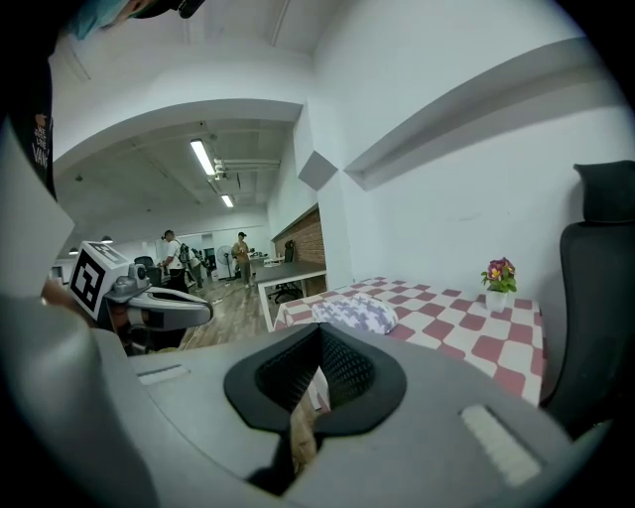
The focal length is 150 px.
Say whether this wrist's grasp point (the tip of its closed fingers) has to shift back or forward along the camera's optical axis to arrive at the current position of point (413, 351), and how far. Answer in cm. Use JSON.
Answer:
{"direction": "back", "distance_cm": 4.9}

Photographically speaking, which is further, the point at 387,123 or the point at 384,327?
the point at 387,123

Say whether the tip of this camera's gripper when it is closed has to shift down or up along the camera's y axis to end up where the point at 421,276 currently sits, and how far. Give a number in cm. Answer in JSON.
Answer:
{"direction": "down", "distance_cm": 6.6}

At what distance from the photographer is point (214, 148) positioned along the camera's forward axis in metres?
2.236

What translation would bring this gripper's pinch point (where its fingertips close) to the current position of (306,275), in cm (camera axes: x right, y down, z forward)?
(-11.6, 19.0, 136.6)

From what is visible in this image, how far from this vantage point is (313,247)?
201.2 cm

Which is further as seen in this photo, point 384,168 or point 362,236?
point 362,236

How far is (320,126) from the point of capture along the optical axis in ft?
2.738

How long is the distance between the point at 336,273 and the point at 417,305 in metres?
0.677

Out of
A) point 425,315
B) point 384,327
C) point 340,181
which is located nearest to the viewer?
point 384,327

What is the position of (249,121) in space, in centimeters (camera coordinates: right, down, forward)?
(-113.1, -212.6, 186.9)

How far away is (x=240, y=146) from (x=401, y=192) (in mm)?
3173

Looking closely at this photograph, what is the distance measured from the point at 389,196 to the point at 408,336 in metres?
0.665

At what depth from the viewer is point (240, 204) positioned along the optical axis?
189.33 inches

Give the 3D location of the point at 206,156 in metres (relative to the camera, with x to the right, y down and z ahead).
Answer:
(-1.906, -1.620, 1.950)

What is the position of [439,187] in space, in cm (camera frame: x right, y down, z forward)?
(49.1, -26.1, 48.6)

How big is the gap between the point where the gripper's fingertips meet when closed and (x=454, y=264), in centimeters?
65.4

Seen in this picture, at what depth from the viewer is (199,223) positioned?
446.4 cm

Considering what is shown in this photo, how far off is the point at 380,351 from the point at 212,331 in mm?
2296

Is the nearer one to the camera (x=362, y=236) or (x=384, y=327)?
(x=384, y=327)

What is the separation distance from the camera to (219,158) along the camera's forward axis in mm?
2411

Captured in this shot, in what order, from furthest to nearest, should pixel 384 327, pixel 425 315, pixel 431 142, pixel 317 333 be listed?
pixel 431 142 → pixel 425 315 → pixel 384 327 → pixel 317 333

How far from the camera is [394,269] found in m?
0.772

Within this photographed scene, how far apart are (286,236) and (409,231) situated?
2754mm

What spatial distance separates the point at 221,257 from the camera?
474.4cm

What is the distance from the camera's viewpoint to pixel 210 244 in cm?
468.1

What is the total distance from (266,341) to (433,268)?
2.356ft
